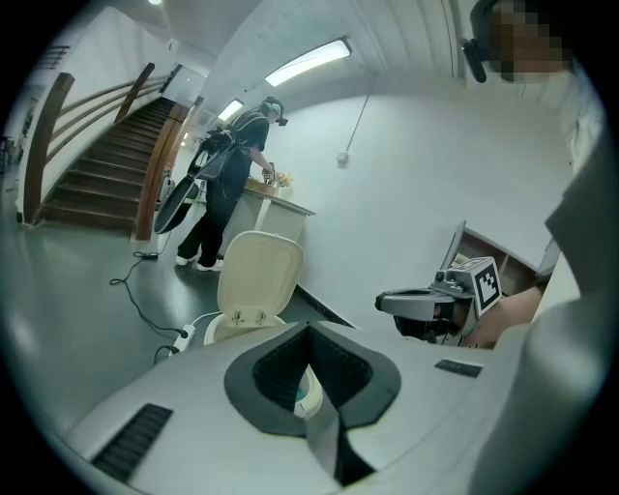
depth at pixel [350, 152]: 117.7 cm
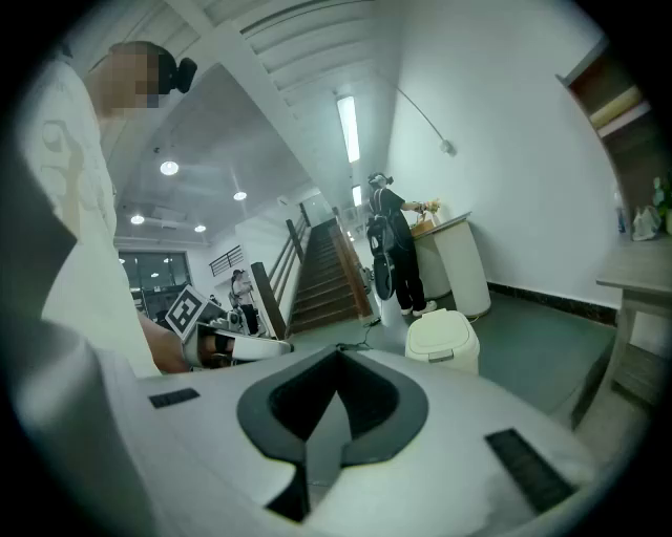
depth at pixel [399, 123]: 146.2 cm
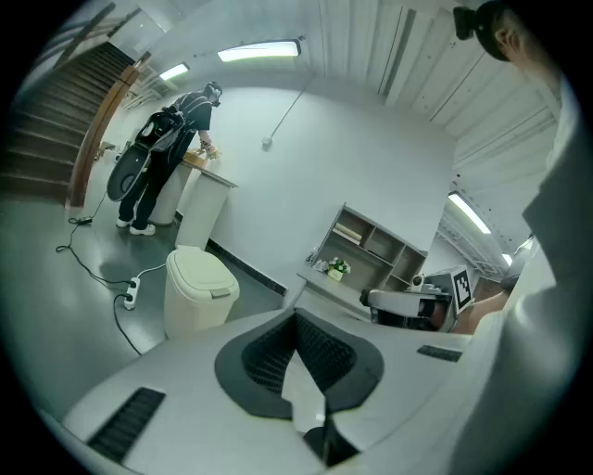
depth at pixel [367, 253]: 121.7 cm
